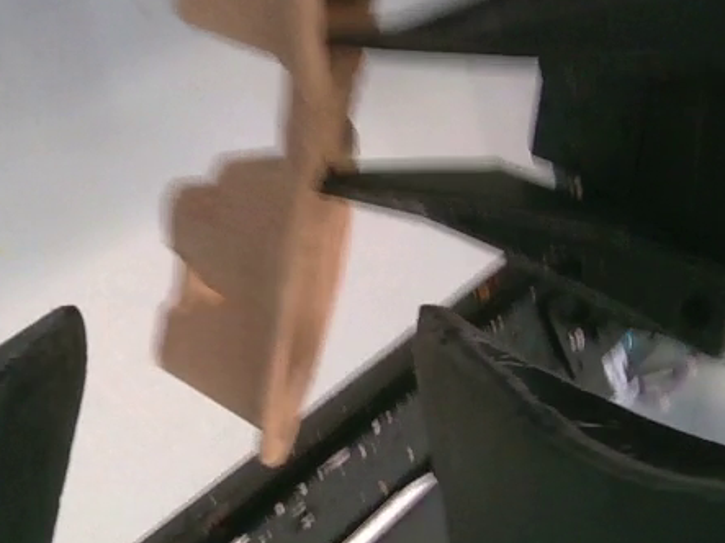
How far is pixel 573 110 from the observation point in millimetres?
220

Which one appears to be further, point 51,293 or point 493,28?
point 51,293

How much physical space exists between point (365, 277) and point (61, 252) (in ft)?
0.632

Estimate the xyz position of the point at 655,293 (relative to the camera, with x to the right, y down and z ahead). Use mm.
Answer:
(67, 5, 176)

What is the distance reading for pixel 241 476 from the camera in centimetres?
39.8

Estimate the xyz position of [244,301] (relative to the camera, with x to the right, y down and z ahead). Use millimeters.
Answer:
(-33, 8, 190)

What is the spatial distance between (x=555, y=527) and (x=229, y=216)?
12.7 centimetres

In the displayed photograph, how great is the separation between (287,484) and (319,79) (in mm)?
298

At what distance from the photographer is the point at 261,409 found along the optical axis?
0.190 metres

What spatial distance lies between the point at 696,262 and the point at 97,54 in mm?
301

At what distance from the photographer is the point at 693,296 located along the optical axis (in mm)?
169

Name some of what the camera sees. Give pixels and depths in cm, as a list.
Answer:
- carrier (264, 285): 18.4 cm

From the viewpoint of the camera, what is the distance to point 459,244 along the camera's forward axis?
50.3 centimetres

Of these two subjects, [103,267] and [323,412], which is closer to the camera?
[103,267]

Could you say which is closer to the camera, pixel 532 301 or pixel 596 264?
pixel 596 264

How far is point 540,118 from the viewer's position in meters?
0.235

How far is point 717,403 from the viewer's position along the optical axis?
2.217 ft

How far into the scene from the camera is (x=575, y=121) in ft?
0.720
